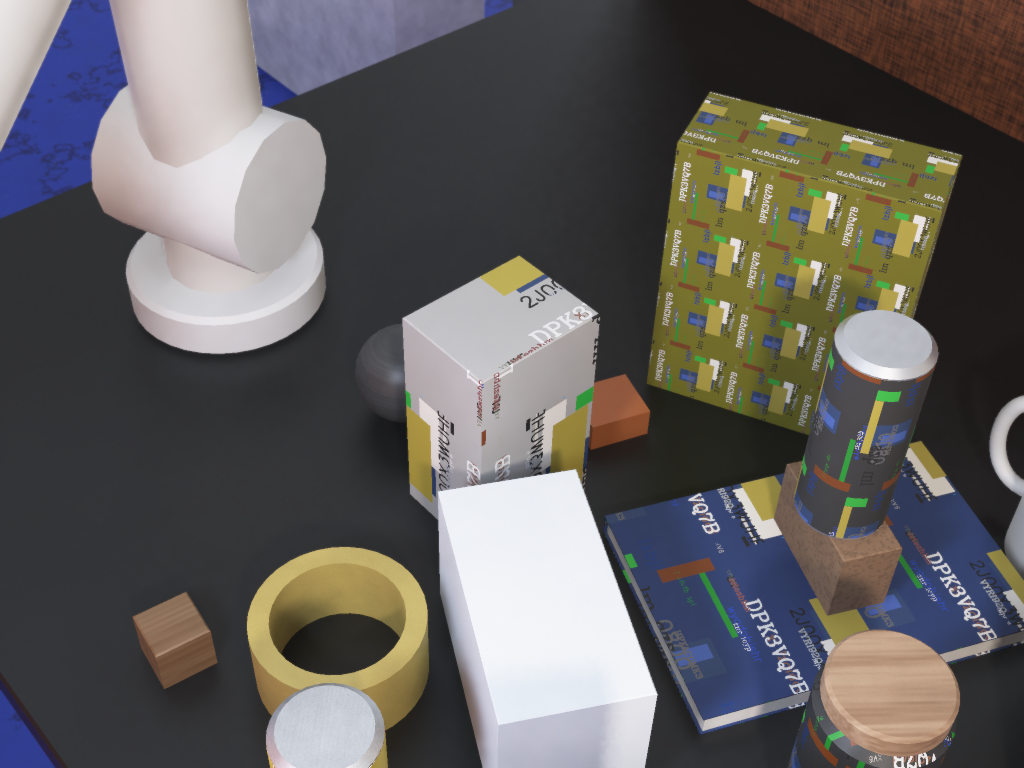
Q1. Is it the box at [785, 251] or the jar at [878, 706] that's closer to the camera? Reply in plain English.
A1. the jar

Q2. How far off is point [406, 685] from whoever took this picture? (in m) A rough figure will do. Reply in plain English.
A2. Approximately 0.75 m.

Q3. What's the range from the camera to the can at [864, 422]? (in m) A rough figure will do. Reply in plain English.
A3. The camera is 0.71 m from the can at [864, 422].

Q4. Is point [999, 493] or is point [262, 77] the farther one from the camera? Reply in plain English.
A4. Farther: point [262, 77]

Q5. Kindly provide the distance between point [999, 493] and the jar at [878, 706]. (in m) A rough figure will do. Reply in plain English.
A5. That's roughly 0.32 m.

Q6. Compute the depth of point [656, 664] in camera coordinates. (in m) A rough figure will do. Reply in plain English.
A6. Looks like 0.80 m.

